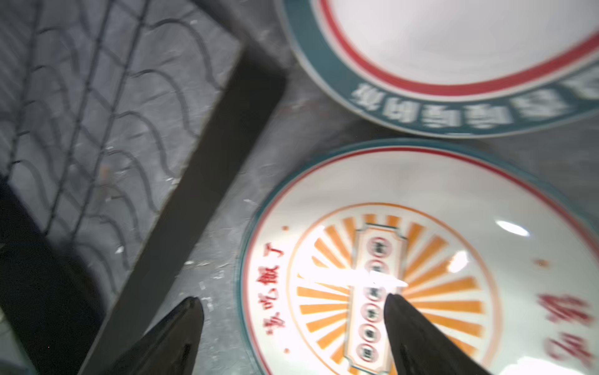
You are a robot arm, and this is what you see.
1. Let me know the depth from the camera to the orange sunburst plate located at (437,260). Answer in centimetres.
13
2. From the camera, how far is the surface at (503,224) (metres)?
0.12
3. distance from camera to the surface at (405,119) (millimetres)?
109
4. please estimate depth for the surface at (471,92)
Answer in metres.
0.10
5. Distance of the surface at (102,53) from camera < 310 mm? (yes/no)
Yes.
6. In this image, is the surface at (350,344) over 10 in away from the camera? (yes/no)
No.
